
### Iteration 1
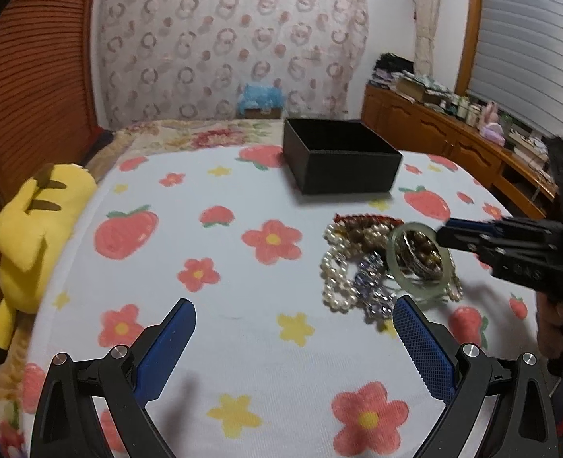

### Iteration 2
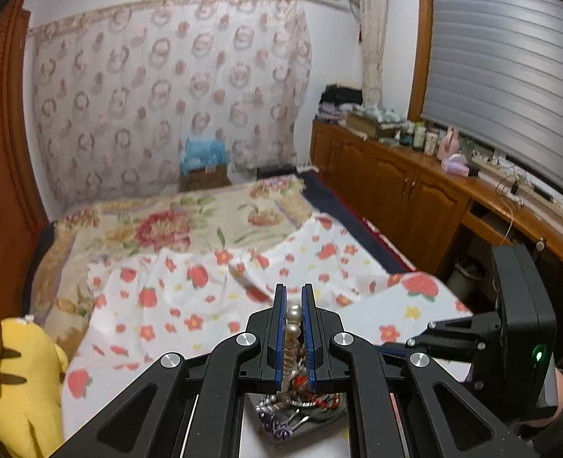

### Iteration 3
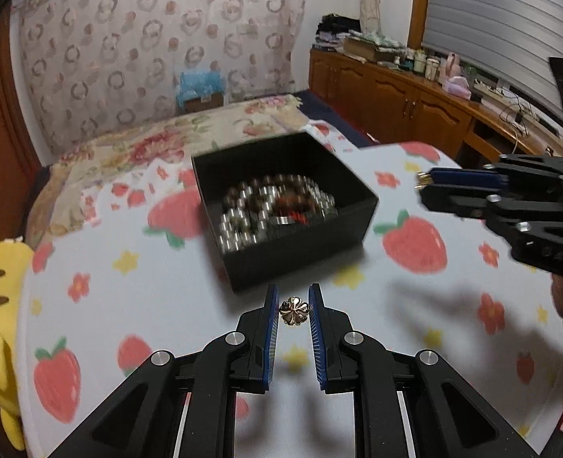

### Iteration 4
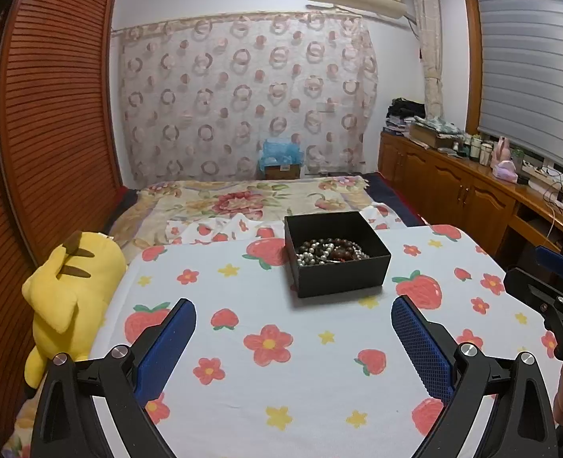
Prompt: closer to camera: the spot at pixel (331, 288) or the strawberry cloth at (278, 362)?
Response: The strawberry cloth at (278, 362)

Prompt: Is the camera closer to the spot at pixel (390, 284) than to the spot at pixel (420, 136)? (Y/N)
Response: Y

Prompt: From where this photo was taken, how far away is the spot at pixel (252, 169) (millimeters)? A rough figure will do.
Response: About 2167 millimeters

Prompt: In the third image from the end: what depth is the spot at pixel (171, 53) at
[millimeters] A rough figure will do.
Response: About 1299 millimeters

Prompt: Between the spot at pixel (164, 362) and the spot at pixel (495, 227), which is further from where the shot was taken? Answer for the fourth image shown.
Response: The spot at pixel (495, 227)

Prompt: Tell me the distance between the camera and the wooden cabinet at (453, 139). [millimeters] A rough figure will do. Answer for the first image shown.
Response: About 1167 millimeters

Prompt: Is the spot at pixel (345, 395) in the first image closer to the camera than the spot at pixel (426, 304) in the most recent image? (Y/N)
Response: Y

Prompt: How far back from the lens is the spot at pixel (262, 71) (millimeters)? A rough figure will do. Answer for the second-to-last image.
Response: About 1721 millimeters

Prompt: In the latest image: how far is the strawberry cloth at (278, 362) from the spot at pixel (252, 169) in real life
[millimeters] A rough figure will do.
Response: About 2063 millimeters

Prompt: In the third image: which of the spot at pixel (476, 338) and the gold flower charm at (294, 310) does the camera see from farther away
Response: The spot at pixel (476, 338)

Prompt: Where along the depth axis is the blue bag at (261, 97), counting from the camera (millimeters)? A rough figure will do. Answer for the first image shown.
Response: About 1845 millimeters

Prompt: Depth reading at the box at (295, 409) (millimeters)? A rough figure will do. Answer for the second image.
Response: About 214 millimeters

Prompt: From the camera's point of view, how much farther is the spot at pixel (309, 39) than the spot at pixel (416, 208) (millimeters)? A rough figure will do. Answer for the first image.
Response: About 1316 millimeters

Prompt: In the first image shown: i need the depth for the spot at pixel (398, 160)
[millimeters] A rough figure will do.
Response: About 273 millimeters

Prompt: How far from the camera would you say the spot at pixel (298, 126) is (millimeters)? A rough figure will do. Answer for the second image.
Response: About 2075 millimeters

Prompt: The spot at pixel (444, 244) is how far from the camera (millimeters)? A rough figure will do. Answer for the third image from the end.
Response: About 1162 millimeters

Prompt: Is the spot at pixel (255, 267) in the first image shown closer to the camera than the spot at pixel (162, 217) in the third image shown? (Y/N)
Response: Y

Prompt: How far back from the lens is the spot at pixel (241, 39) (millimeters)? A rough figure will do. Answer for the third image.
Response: About 1474 millimeters

